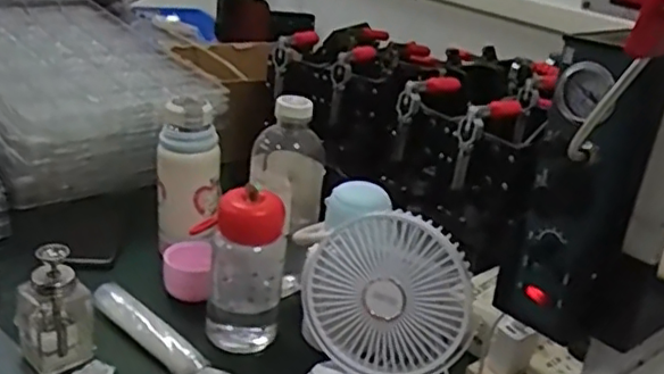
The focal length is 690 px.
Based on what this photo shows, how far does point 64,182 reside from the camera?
0.948m

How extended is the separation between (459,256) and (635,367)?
16.5 centimetres

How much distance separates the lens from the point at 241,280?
27.76 inches

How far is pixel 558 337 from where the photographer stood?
56.2 centimetres

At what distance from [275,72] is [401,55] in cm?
22.1

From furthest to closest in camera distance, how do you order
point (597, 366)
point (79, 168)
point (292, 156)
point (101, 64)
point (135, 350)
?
point (101, 64) > point (79, 168) > point (292, 156) > point (135, 350) > point (597, 366)

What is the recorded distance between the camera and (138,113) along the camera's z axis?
93.8 centimetres

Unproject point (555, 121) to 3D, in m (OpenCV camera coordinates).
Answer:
(0.174, -0.051, 0.535)

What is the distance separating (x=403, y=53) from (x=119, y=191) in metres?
0.497

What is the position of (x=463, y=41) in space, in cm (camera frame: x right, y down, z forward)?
(34.9, -38.6, 183.8)

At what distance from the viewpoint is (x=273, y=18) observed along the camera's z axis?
1476 millimetres

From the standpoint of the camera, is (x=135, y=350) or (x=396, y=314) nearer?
(x=396, y=314)

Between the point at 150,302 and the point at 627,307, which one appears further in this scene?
the point at 150,302

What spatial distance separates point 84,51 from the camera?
42.76 inches

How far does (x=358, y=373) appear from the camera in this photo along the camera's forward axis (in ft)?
2.090

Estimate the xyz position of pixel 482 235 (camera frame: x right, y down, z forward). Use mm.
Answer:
(194, 63, 887)

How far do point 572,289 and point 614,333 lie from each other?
53mm

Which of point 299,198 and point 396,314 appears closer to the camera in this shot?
point 396,314

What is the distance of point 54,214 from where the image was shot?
3.173 feet

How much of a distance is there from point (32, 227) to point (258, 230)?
1.293ft

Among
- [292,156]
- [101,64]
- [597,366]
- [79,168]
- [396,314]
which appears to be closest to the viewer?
[597,366]

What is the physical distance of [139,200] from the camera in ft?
3.389

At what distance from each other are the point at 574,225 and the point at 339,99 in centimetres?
53.6
